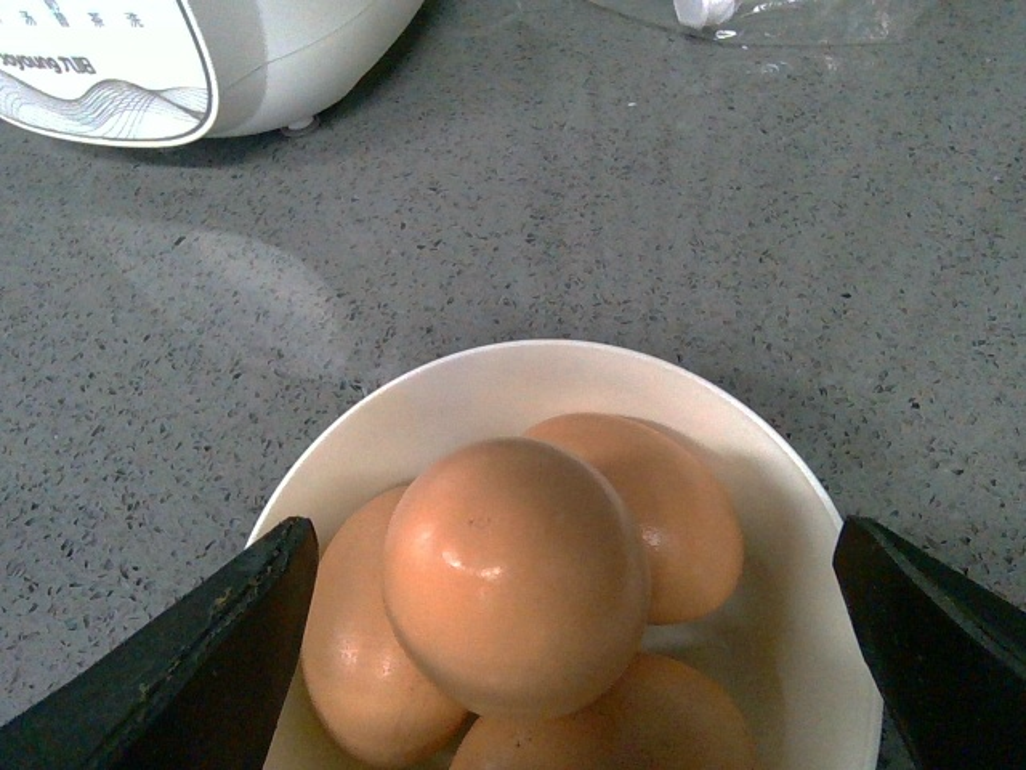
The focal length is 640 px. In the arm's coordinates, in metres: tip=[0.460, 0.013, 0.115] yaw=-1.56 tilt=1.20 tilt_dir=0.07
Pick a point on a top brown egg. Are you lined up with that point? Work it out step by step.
Top brown egg: pixel (513, 595)
Going straight down, the gripper lands at: (565, 536)
Gap right in the image ≈ -0.007 m
Gap up in the image ≈ -0.014 m
Image right, in the arm's axes = (cos(yaw), sin(yaw)) = (cos(-1.56), sin(-1.56)) = (0.011, -1.000)
Image up, in the arm's axes = (-sin(yaw), cos(yaw)) = (1.000, 0.011)
Move = gap right × image right + gap up × image up = -0.007 × (0.011, -1.000) + (-0.014) × (1.000, 0.011) = (-0.014, 0.007) m
Goal = tip + move = (0.460, 0.013) + (-0.014, 0.007) = (0.446, 0.020) m
Distance to move = √((-0.014)² + 0.007²) = 0.016 m
Lined up (within 0.02 m)? 0.016 < 0.02, so yes
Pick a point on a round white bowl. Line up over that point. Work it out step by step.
Round white bowl: pixel (435, 414)
Going straight down, the gripper lands at: (565, 536)
Gap right in the image ≈ -0.031 m
Gap up in the image ≈ 0.042 m
Image right, in the arm's axes = (cos(yaw), sin(yaw)) = (cos(-1.56), sin(-1.56)) = (0.011, -1.000)
Image up, in the arm's axes = (-sin(yaw), cos(yaw)) = (1.000, 0.011)
Move = gap right × image right + gap up × image up = -0.031 × (0.011, -1.000) + 0.042 × (1.000, 0.011) = (0.042, 0.031) m
Goal = tip + move = (0.460, 0.013) + (0.042, 0.031) = (0.502, 0.044) m
Distance to move = √(0.042² + 0.031²) = 0.052 m
Already lined up (within 0.02 m)? 0.052 ≥ 0.02, so no
